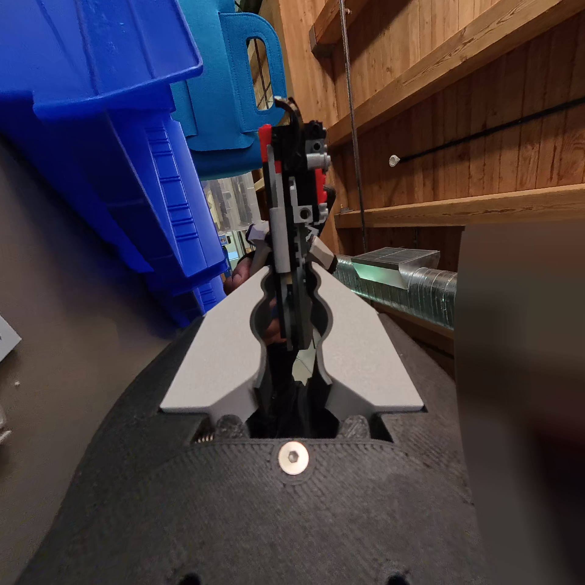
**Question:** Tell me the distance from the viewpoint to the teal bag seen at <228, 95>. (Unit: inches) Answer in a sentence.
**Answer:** In camera coordinates, the teal bag seen at <228, 95> has a depth of 18.2 in.

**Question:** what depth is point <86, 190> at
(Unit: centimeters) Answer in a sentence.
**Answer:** Point <86, 190> is at a depth of 15.9 cm.

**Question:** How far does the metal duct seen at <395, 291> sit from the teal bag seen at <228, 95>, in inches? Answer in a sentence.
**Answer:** The distance separating the teal bag seen at <228, 95> and the metal duct seen at <395, 291> is roughly 86.0 in.

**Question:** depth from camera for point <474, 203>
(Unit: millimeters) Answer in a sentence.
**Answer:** Point <474, 203> has a depth from the camera of 2090 mm.

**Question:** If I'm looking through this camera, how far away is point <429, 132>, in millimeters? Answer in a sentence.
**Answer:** Along the camera's viewing axis, point <429, 132> is 2562 mm out.

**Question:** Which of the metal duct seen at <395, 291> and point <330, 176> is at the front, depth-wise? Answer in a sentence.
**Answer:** Comparing how far the metal duct seen at <395, 291> and point <330, 176> are from the camera, the nearer is the metal duct seen at <395, 291>.

